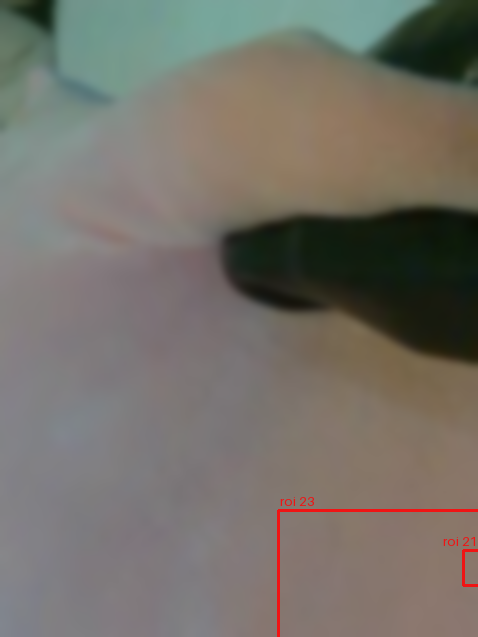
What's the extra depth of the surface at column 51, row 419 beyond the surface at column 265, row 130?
5.1 centimeters

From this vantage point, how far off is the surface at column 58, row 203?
10.7 centimeters

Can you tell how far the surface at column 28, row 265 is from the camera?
11.6 centimeters

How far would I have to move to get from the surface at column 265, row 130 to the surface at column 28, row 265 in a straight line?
6.6 centimeters

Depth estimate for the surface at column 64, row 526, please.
11.5 centimeters

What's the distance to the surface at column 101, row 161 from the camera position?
9.7 centimeters

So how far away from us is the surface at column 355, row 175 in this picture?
6.0 centimeters

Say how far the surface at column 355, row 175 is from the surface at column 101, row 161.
5.1 centimeters

